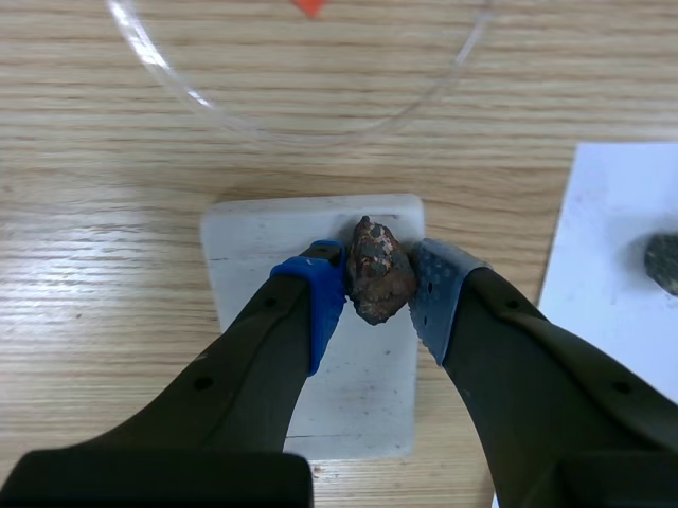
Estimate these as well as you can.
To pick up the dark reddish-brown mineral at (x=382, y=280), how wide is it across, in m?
Looks like 0.019 m.

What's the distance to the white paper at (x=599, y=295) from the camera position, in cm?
13.6 cm from the camera.

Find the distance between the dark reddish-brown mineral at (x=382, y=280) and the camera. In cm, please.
Roughly 12.3 cm from the viewpoint.

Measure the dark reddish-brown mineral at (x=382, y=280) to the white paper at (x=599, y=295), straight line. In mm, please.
Roughly 74 mm.

